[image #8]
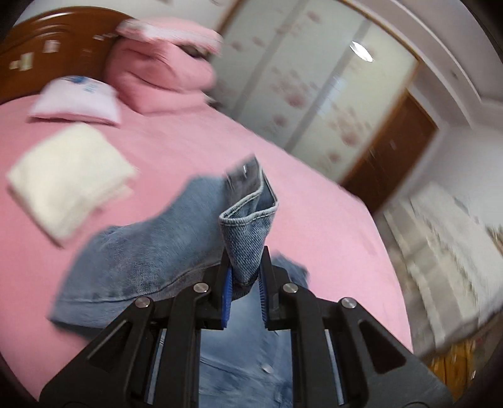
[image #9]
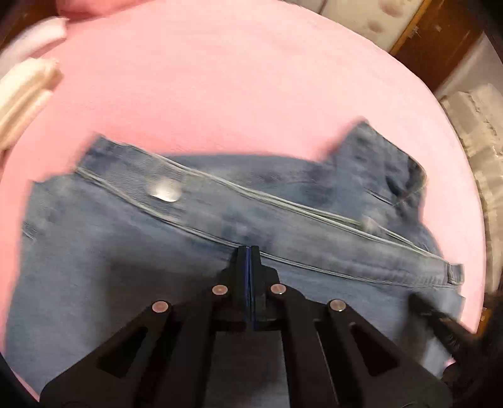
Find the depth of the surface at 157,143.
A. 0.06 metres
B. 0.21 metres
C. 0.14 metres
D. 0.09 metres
C. 0.14 metres
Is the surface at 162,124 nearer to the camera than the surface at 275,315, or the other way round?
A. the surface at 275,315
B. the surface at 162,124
A. the surface at 275,315
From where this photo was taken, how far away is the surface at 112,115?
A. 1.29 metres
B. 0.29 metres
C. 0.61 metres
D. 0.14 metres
D. 0.14 metres
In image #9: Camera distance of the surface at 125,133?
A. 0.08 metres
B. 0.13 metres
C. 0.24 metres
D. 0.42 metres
B. 0.13 metres
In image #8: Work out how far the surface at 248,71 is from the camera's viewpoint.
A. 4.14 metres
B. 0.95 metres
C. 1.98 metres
C. 1.98 metres
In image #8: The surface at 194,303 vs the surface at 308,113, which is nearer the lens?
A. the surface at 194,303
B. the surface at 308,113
A. the surface at 194,303
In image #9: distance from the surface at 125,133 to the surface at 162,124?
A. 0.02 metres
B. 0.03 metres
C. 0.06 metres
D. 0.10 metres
B. 0.03 metres
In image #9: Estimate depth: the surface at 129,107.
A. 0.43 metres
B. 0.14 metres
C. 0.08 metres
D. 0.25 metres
B. 0.14 metres
